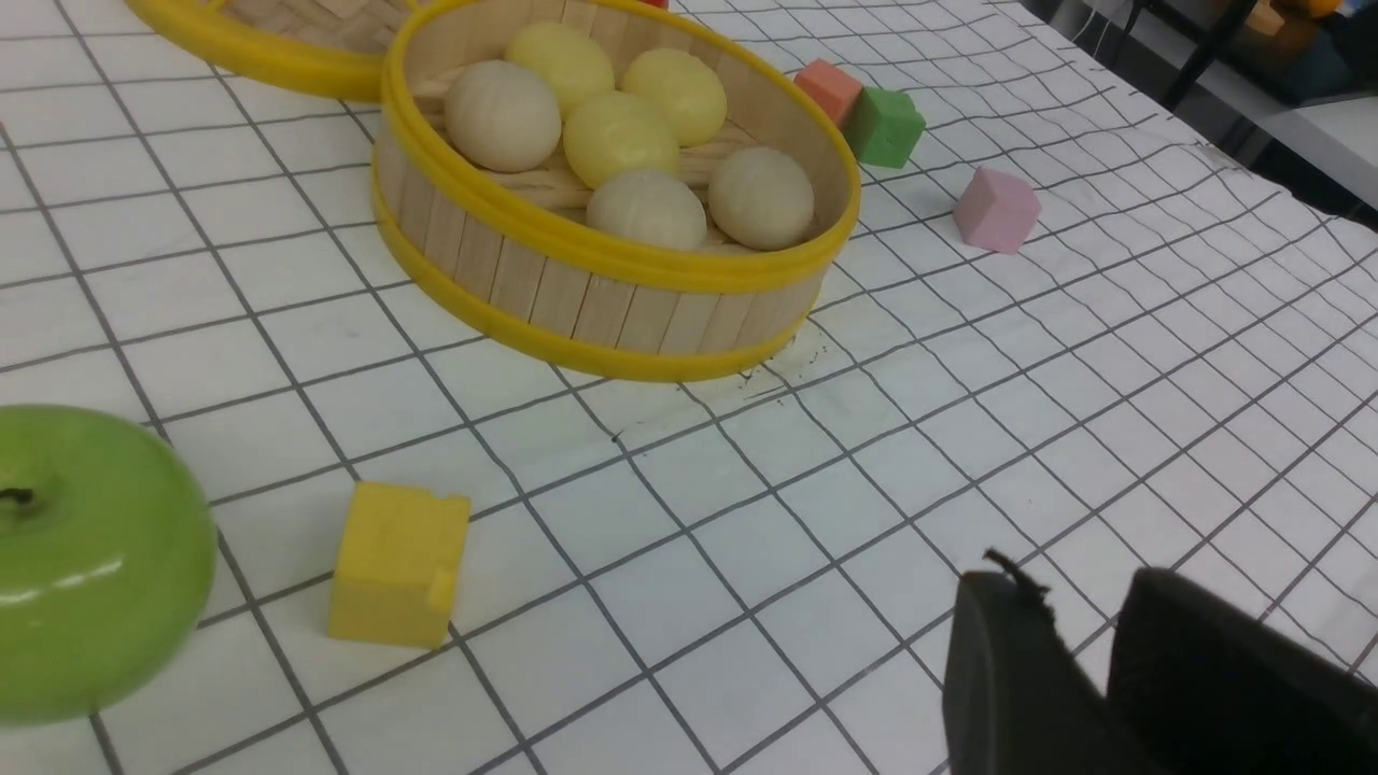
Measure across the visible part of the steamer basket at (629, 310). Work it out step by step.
Actual span ≈ 19.5 cm
Edges: (382, 97), (824, 274)
Span in the image = √((824 - 382)² + (274 - 97)²) = 476 px
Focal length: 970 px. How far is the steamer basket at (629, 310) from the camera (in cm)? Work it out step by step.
Depth = focal length × actual span / span in the image = 970 × 19.5 / 476 = 39.7 cm
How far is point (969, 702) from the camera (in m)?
0.11
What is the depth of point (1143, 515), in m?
0.46
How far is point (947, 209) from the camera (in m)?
0.62
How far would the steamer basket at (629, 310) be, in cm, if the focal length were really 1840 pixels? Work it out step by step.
Depth = focal length × actual span / span in the image = 1840 × 19.5 / 476 = 75.4 cm
